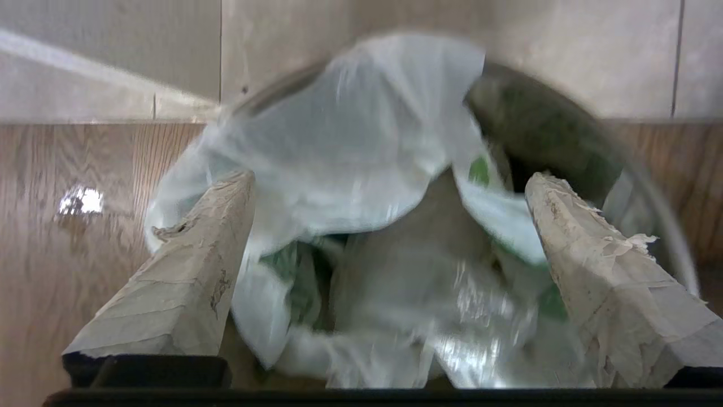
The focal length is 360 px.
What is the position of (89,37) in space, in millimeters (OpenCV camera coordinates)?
(-222, -134, 296)

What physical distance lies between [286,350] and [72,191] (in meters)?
0.520

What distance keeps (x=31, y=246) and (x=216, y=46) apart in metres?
0.429

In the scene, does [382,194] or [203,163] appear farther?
[382,194]

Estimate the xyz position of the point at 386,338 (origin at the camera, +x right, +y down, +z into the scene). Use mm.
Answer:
(12, 68, 184)

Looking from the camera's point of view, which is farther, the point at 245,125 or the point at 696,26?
the point at 696,26

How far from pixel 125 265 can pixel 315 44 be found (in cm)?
40.7

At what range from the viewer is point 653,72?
14.51 inches

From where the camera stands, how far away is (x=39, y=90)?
536mm

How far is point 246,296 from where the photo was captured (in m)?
0.184

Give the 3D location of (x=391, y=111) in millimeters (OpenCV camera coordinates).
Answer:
(11, -35, 141)

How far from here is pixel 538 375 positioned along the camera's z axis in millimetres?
161

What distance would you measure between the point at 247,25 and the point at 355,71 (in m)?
0.400

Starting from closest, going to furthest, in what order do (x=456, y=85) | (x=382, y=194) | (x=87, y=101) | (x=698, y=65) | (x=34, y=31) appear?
(x=456, y=85)
(x=382, y=194)
(x=34, y=31)
(x=698, y=65)
(x=87, y=101)

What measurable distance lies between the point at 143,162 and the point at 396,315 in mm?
464

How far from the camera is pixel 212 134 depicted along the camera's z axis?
140 mm

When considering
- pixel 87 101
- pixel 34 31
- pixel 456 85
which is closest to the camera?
pixel 456 85

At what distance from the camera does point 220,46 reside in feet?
1.523

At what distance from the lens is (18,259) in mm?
562

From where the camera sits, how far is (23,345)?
1.877ft

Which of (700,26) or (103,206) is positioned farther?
(103,206)

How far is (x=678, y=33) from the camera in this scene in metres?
0.364

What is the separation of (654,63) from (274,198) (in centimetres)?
42.1
